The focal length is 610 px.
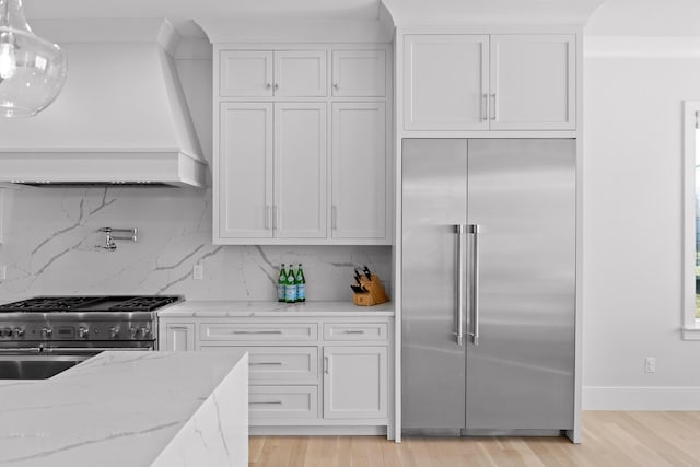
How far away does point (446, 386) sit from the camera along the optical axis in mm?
3703

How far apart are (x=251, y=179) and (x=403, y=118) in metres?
1.06

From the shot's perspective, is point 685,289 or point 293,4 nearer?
point 293,4

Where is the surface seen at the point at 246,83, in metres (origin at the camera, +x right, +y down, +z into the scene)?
(-0.67, -0.97, 3.93)

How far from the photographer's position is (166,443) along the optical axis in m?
1.31

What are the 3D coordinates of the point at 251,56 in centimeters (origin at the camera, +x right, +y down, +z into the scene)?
(-64, -115, 393)

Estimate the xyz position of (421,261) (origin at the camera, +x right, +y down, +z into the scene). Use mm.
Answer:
(433, 172, 3670)

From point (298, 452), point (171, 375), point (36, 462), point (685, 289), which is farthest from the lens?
point (685, 289)

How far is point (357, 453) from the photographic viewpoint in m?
3.54

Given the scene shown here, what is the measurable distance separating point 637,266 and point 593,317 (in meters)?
0.48

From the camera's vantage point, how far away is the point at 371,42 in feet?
12.9

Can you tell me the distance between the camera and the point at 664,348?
4.35 meters

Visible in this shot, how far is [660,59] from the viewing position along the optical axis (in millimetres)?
4332

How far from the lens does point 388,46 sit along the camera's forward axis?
394cm

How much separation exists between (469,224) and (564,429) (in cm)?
139

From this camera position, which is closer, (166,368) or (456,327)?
(166,368)

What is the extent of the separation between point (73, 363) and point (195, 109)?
202 cm

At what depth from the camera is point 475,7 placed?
357cm

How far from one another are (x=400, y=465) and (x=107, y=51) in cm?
303

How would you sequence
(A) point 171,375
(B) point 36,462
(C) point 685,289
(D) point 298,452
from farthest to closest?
(C) point 685,289, (D) point 298,452, (A) point 171,375, (B) point 36,462

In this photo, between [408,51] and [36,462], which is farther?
[408,51]

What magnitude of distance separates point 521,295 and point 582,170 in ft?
2.78

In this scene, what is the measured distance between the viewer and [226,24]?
3838 millimetres
